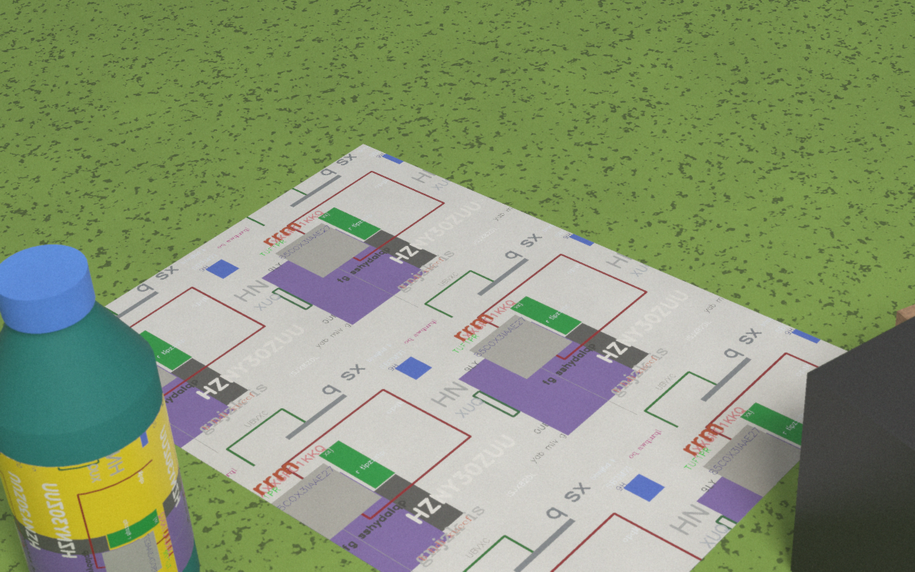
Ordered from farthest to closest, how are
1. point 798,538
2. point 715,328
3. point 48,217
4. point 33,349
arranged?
point 48,217 → point 715,328 → point 798,538 → point 33,349

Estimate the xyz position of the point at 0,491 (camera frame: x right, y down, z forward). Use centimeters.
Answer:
(-17.9, 8.0, 65.5)

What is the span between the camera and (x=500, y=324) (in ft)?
2.363

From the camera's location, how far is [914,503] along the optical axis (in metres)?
0.519

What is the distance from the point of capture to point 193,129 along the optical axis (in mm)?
868

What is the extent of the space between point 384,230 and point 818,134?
0.223 metres

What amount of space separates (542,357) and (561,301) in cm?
4.0

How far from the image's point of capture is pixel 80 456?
53.8 centimetres

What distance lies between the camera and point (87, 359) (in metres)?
0.533

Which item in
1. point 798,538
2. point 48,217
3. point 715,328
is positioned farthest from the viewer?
point 48,217

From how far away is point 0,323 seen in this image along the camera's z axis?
0.743 metres

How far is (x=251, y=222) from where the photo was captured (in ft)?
2.609

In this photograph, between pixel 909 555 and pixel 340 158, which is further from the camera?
pixel 340 158

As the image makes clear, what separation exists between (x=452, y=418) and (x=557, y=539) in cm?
8.0

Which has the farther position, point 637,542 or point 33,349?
point 637,542

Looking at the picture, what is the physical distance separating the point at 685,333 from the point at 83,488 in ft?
0.906

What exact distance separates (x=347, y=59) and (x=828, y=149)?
26.8 centimetres

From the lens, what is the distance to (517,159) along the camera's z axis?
0.826 metres

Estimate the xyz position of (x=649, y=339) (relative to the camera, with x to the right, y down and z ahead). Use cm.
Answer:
(8.1, 2.2, 70.6)

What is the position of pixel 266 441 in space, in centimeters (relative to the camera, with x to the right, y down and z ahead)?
(-7.6, 6.2, 66.9)

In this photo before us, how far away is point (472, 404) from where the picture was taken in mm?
679

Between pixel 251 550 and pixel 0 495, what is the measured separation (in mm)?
108

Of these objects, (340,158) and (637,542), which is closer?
(637,542)
